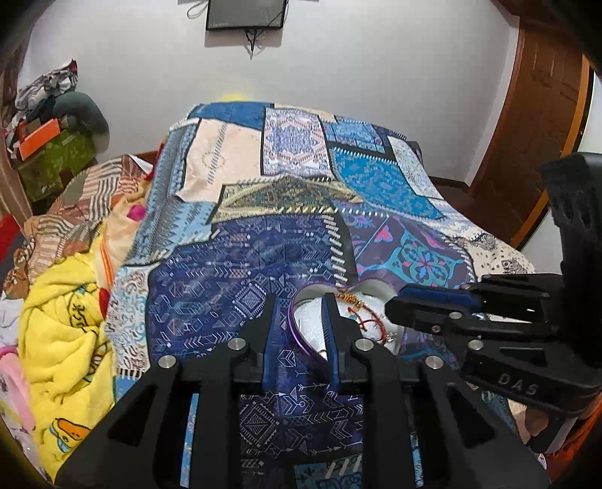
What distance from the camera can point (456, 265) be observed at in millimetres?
261

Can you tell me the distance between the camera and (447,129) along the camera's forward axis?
1.410 m

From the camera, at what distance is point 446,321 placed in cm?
9.8

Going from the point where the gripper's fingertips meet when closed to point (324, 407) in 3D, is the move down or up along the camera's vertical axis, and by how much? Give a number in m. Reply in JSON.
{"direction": "down", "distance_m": 0.091}

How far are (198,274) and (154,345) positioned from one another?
0.273ft

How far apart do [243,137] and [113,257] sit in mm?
403

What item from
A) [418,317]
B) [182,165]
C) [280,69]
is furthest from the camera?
[280,69]

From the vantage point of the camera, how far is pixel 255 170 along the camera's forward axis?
0.464 metres

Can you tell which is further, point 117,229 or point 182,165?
point 182,165

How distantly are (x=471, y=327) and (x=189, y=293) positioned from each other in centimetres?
21.2

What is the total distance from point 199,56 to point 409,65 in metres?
1.261

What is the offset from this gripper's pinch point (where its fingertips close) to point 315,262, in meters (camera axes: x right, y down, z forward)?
(0.014, -0.014, 0.106)

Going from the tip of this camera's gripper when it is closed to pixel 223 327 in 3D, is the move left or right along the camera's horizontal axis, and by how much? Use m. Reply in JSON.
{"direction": "left", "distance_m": 0.065}

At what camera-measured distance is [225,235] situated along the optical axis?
0.775 ft

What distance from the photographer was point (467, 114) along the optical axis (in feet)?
4.291

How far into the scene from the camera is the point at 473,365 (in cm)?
6.8

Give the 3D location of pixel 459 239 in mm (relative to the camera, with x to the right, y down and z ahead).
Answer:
(267, -5, 328)

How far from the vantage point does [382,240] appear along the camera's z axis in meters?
0.262

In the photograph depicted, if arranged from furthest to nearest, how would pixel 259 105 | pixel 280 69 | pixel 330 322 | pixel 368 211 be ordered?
pixel 280 69
pixel 259 105
pixel 368 211
pixel 330 322

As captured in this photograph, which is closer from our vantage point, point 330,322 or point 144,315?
point 330,322

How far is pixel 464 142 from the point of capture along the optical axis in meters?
1.513

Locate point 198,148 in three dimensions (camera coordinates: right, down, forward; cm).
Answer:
(-22.2, -20.2, 43.4)

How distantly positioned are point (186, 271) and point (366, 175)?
0.484 meters

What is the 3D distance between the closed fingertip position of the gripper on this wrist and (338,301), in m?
0.071

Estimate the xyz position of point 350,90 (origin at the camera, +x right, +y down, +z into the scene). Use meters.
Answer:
(0.295, -0.922, 1.161)

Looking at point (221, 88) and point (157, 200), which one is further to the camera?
point (221, 88)

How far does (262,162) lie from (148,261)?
0.342 meters
